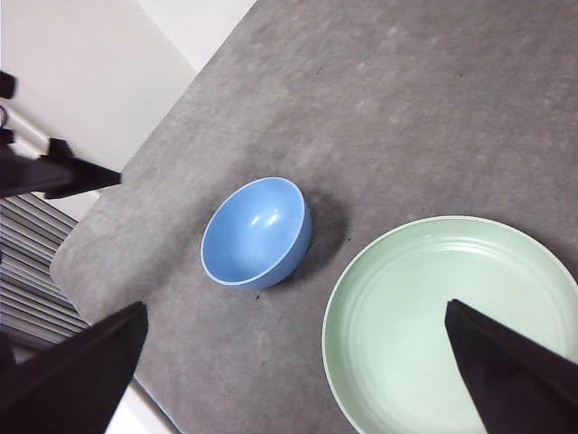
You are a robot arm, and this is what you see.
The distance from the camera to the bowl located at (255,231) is 50.3 cm.
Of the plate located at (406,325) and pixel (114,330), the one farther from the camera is the plate located at (406,325).
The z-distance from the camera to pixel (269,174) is 56.7 cm.
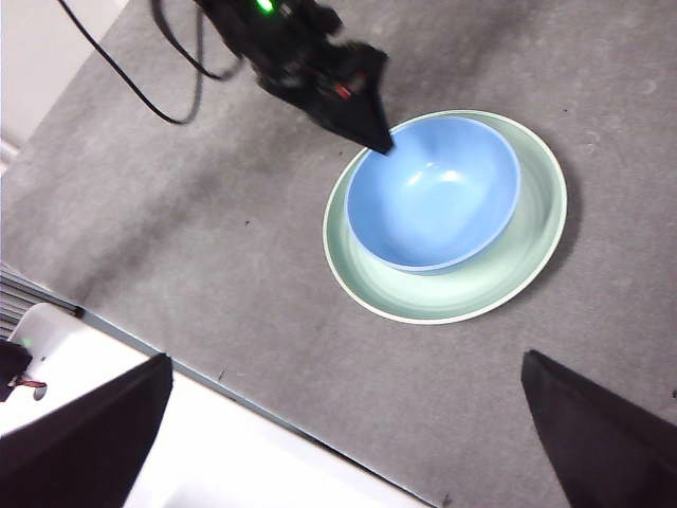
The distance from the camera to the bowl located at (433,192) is 43.5 cm.
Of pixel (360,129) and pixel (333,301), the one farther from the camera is pixel (333,301).
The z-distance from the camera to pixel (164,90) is 66.4 cm.
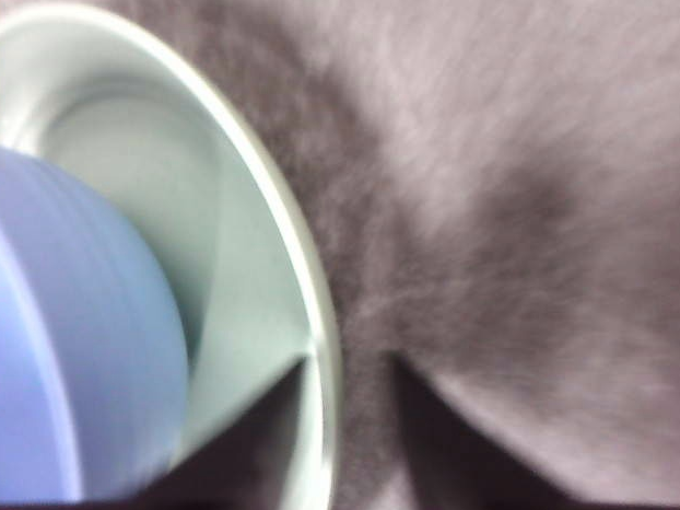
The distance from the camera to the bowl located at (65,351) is 10.0 cm.
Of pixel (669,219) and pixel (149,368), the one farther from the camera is pixel (149,368).
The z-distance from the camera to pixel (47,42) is 13.5 cm.
